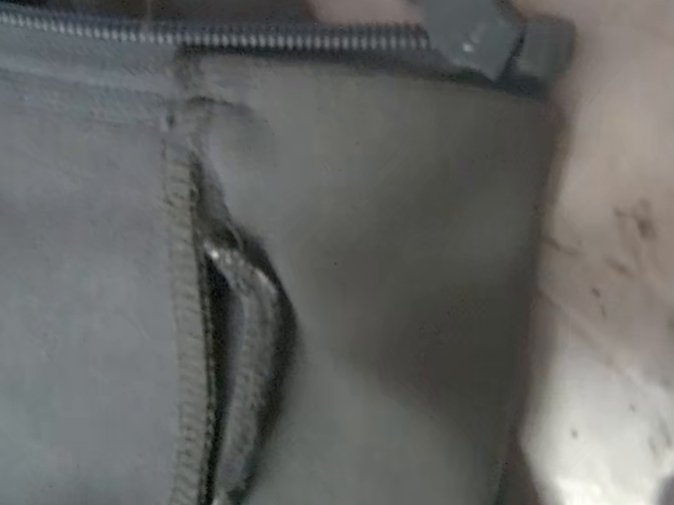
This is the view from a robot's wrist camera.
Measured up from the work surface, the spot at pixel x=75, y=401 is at 28 mm.
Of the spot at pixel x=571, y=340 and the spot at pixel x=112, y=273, the spot at pixel x=112, y=273 is higher.
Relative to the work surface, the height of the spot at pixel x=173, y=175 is 21 mm.
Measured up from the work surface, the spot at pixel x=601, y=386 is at 0 mm.
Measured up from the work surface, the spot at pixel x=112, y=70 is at 25 mm.
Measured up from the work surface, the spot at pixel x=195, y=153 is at 20 mm.
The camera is 89 mm above the work surface.
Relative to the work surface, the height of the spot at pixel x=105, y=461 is 26 mm.
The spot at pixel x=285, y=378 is 15 mm above the work surface.
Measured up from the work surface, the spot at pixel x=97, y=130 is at 25 mm.
